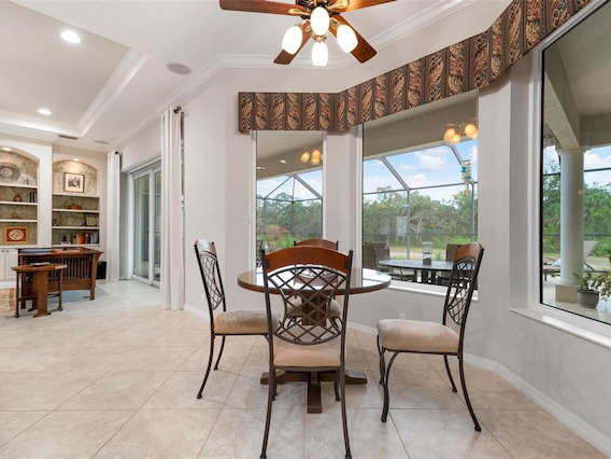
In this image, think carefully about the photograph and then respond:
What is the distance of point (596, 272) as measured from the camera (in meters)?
1.79

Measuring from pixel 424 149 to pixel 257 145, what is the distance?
1.85m

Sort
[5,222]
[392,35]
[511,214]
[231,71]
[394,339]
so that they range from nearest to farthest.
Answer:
[394,339] < [511,214] < [392,35] < [231,71] < [5,222]

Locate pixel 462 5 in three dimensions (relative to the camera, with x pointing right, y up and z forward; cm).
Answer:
(130, 185, 245)

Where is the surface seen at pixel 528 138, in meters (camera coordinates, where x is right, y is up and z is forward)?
(1.64, 0.67, 2.17)

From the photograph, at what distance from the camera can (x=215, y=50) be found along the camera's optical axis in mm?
3241

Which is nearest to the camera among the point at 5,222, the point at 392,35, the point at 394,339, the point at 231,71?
the point at 394,339

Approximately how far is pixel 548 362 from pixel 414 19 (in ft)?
9.49

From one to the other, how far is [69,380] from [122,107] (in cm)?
405

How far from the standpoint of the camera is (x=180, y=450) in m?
1.45

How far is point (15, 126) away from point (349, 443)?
7321mm

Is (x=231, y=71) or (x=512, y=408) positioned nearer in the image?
(x=512, y=408)

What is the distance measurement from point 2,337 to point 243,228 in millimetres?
2560

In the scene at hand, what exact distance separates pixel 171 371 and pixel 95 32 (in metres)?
3.24

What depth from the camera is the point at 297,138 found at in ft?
11.8

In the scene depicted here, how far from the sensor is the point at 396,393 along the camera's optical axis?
1.95m

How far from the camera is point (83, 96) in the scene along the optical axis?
186 inches

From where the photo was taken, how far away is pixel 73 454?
143 cm

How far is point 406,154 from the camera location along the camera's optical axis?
3228mm

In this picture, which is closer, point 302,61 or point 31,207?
point 302,61

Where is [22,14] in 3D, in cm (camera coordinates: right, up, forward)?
(-271, 205, 292)

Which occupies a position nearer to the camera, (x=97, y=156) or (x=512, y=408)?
(x=512, y=408)

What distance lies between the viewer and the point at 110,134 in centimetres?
591
